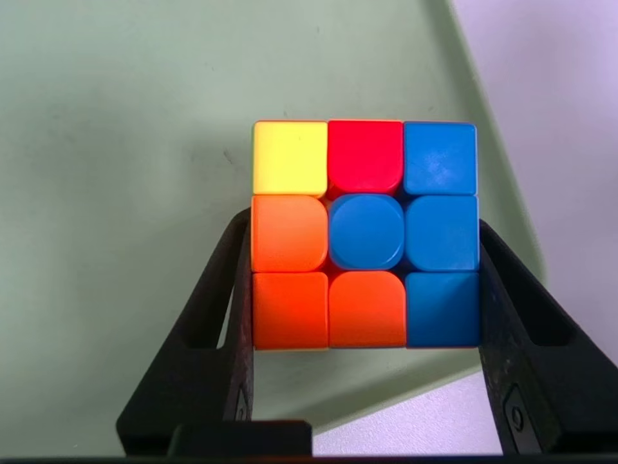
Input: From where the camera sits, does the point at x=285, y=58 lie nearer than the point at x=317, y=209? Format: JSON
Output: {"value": false}
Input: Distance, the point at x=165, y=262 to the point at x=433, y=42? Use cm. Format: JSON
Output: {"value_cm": 15.0}
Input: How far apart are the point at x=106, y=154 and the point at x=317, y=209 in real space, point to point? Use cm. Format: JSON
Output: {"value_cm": 10.8}
